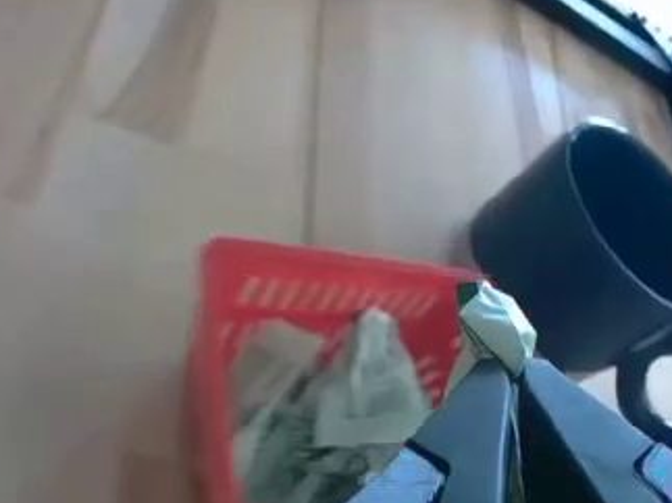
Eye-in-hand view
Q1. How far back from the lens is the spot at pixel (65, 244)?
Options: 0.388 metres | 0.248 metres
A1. 0.248 metres

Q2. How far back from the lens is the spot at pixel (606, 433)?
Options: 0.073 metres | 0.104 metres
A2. 0.073 metres

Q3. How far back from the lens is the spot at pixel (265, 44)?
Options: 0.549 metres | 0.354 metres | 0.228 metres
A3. 0.354 metres

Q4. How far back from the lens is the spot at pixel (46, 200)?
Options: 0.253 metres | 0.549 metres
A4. 0.253 metres

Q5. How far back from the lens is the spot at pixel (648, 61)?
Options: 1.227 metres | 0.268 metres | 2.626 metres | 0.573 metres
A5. 0.573 metres

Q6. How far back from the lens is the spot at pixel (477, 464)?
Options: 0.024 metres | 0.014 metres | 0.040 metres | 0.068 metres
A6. 0.068 metres

